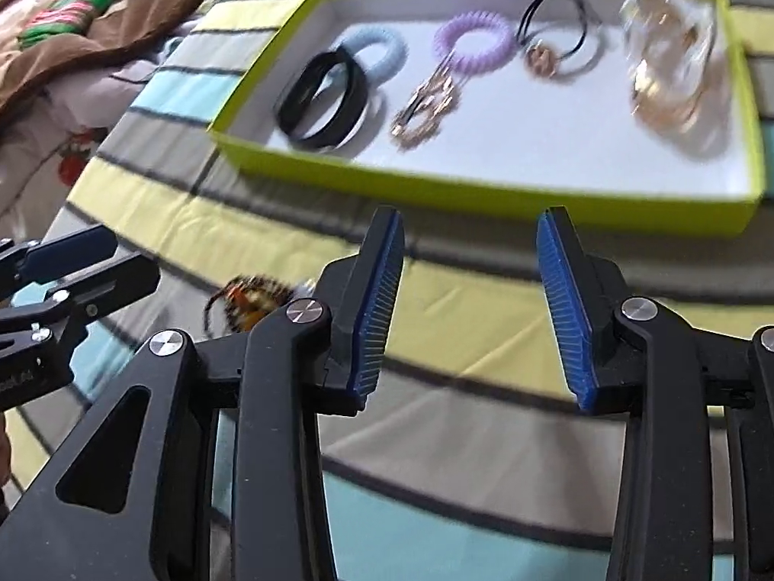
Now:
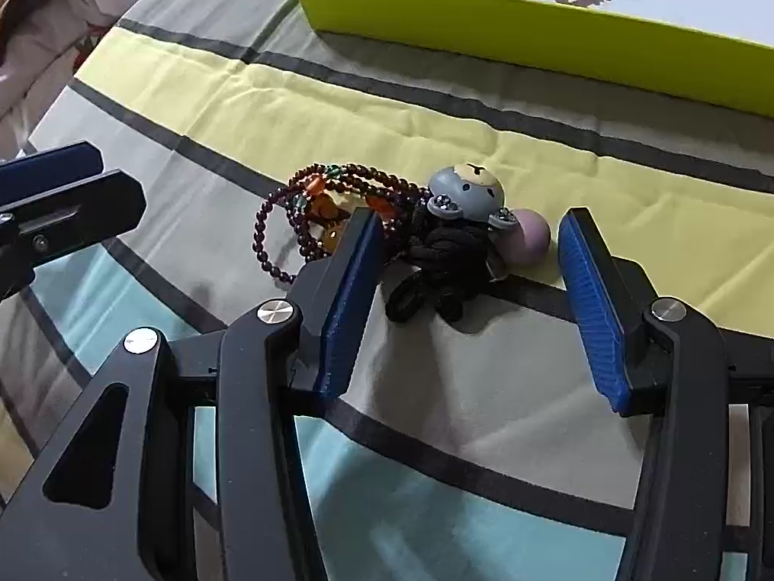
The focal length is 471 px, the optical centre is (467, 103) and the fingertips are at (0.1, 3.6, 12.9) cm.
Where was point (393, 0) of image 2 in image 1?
[276, 160]
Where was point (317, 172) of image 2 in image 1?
[239, 281]
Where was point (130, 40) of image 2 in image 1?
[108, 170]
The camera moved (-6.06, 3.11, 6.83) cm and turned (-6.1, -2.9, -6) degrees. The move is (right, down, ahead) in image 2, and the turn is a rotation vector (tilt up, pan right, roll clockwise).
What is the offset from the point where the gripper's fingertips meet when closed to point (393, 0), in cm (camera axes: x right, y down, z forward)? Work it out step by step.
Same point in image 1: (276, 160)
Lens distortion: too large to triangulate
Estimated depth ≈ 16.2 cm
Right of the camera = (x - centre x) · depth / focal length = (393 - 467) · 16.2 / 471 = -2.5 cm
Down from the camera = (y - centre y) · depth / focal length = (0 - 103) · 16.2 / 471 = -3.5 cm
Offset = (right, down, depth) - fingertips = (-2.5, -3.5, 16.2) - (0.1, 3.6, 12.9) = (-2.6, -7.1, 3.3) cm
Would closing now pinch that exact spot? no
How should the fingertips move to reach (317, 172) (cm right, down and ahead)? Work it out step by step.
Same point in image 1: (239, 281)
Lens distortion: too large to triangulate
Estimated depth ≈ 13.4 cm
Right of the camera = (x - centre x) · depth / focal length = (317 - 467) · 13.4 / 471 = -4.3 cm
Down from the camera = (y - centre y) · depth / focal length = (172 - 103) · 13.4 / 471 = 2.0 cm
Offset = (right, down, depth) - fingertips = (-4.3, 2.0, 13.4) - (0.1, 3.6, 12.9) = (-4.4, -1.6, 0.5) cm
Would closing now pinch that exact spot? maybe
